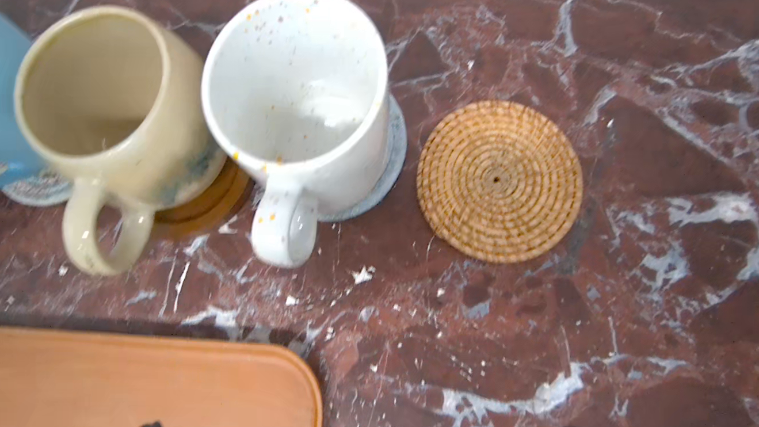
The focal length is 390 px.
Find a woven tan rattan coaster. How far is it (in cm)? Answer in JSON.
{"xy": [499, 171], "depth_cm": 26.1}
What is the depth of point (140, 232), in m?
0.237
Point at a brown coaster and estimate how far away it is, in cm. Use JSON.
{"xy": [189, 220], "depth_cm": 27.0}
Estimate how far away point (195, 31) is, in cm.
32.2
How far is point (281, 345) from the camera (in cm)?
25.4
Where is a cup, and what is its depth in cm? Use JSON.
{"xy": [108, 109], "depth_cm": 25.6}
